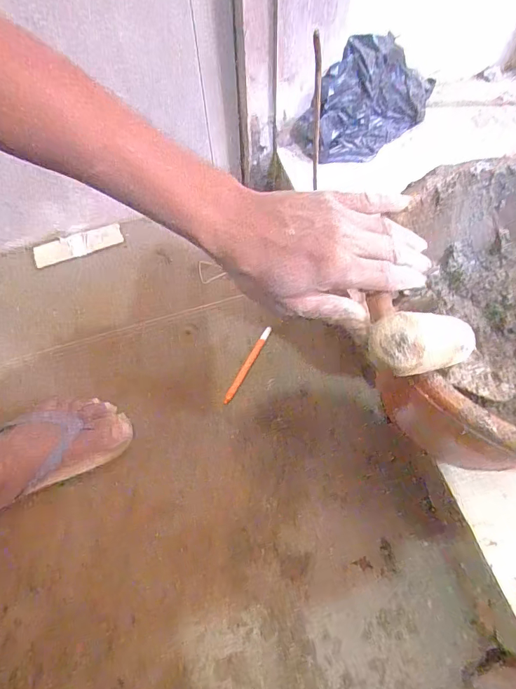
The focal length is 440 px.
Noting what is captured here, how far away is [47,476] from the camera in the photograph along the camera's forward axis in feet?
1.740

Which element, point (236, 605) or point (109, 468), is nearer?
point (236, 605)

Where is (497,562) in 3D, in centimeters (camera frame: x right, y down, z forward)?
(22.4, 20.3, 41.1)

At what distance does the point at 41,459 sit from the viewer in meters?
0.528

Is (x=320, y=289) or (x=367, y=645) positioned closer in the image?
(x=320, y=289)

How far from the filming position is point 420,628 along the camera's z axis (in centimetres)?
46.2

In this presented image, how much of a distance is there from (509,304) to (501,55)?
1.730 ft

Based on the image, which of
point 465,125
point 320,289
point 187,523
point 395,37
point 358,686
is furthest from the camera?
point 465,125

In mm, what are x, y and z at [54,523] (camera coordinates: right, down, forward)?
(-242, 213, 523)

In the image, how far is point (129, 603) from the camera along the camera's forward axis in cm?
49.6

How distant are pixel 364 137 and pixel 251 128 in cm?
16.9

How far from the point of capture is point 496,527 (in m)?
0.426

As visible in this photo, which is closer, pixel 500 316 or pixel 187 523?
pixel 500 316

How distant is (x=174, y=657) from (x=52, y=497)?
229 millimetres

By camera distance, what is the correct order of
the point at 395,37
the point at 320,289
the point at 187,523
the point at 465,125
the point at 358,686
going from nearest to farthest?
the point at 320,289 < the point at 358,686 < the point at 187,523 < the point at 395,37 < the point at 465,125

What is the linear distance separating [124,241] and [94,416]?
33.0cm

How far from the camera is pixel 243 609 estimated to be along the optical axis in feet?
1.605

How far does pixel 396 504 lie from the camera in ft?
1.693

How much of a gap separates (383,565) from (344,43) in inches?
26.25

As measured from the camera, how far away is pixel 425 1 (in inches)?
24.38

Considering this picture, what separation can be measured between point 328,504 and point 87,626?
0.979ft

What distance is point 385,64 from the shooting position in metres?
0.610

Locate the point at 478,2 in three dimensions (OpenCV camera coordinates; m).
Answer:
(0.328, -0.509, 0.655)
